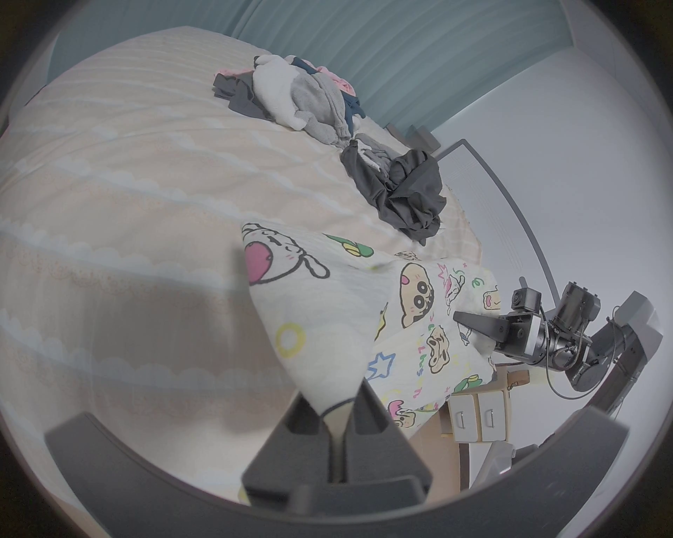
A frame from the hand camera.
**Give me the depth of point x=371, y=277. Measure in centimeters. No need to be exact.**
9 centimeters

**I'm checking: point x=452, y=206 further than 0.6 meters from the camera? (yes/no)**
yes

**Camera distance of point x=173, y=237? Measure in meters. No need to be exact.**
0.12 meters

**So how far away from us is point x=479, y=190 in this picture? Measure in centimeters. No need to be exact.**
103 centimeters

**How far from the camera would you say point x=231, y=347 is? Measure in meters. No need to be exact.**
0.12 meters

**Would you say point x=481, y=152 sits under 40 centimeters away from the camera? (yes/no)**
no

